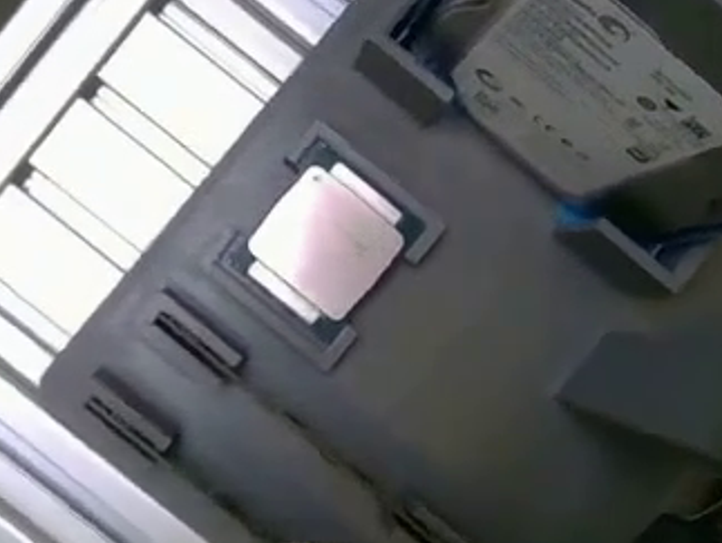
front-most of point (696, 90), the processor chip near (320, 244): Point (696, 90).
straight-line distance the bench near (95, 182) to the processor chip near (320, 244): 3.4 inches.
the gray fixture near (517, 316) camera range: 12.5 inches.
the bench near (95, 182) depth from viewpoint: 12.1 inches.
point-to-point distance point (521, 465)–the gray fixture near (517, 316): 2.1 inches.
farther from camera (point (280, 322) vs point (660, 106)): Point (280, 322).
